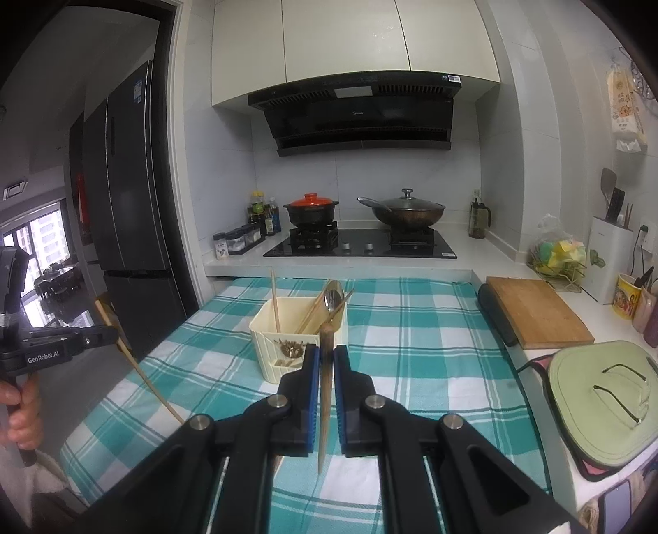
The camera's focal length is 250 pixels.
The spot at (x=422, y=239) has a depth from the camera of 94.7cm.
The distance from the camera to the spot at (x=464, y=459) comes out to 4.4cm.
Measured from the camera, the spot at (x=202, y=208) is 92.9cm away.
Of the spot at (x=404, y=118) and the spot at (x=425, y=336), the one sitting further away is the spot at (x=404, y=118).
The range from the camera to the spot at (x=441, y=185) is 112.5cm.
The segment joining the spot at (x=422, y=239) and the spot at (x=515, y=278) has a length of 41.5cm.
From the viewpoint of this photo, the spot at (x=515, y=278) is 62.5cm away.
The straight-line distance between the spot at (x=404, y=118) and the spot at (x=425, y=336) is 94.1cm.
